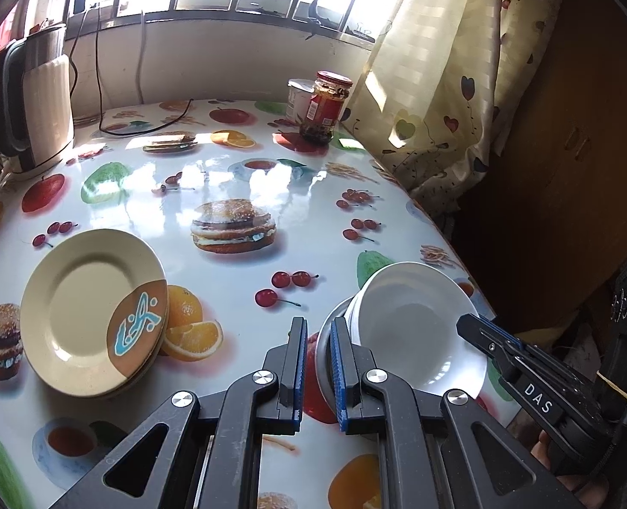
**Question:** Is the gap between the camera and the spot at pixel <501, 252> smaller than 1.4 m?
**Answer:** Yes

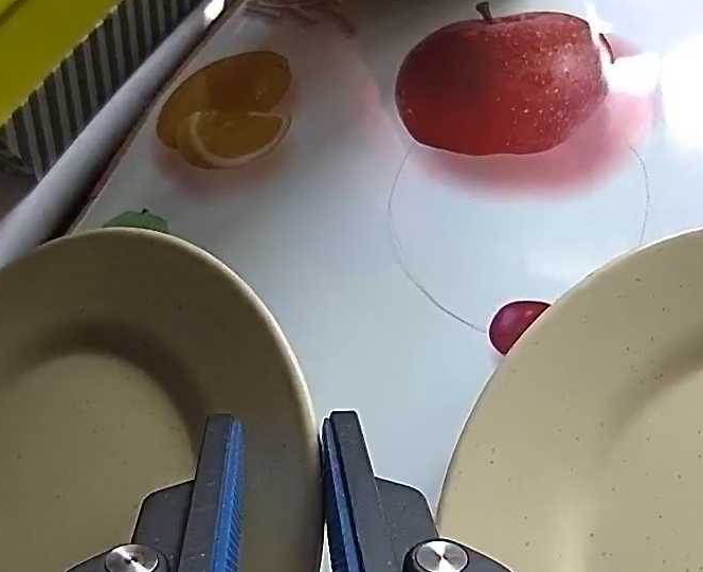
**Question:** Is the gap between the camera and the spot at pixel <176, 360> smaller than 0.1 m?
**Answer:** No

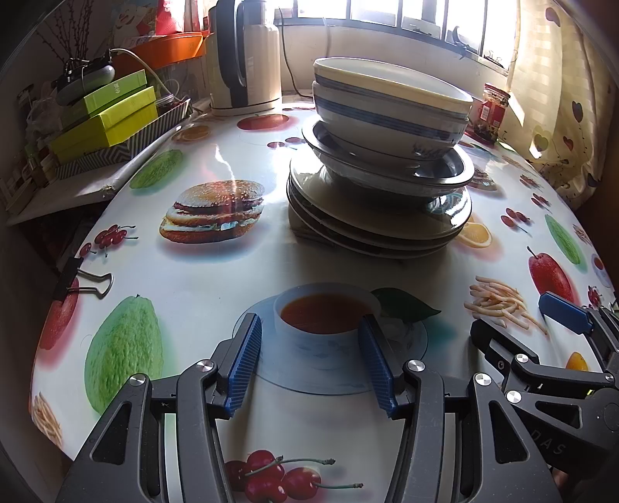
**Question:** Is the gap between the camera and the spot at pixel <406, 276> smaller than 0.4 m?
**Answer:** Yes

